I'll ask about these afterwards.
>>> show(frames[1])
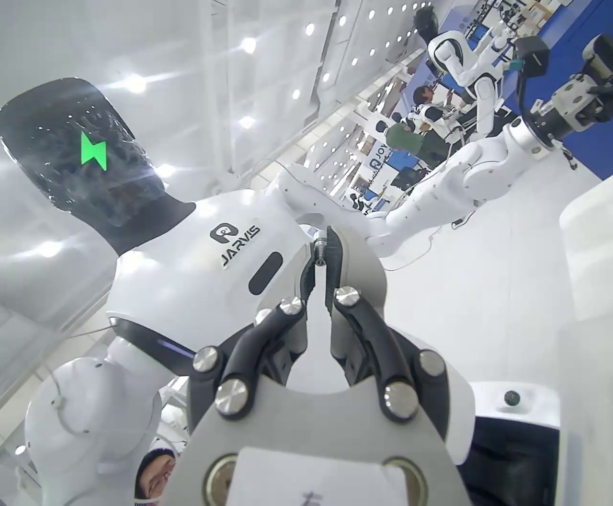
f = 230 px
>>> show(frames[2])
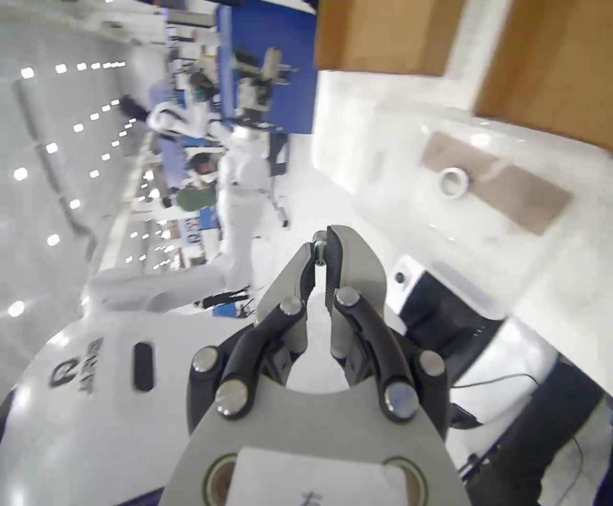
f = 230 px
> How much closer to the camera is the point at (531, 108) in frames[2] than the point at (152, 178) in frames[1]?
3.6 in
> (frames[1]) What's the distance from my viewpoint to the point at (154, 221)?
~13.7 in
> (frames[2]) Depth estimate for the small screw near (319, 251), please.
~4.8 in
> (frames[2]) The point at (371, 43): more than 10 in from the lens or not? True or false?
true
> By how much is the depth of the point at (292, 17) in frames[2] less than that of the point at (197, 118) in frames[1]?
102.2 in
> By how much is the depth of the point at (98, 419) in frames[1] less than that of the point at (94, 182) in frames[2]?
158.7 in
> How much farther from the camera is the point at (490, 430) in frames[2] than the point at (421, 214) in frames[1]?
10.7 in
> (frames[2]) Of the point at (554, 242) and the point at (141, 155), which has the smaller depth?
the point at (554, 242)
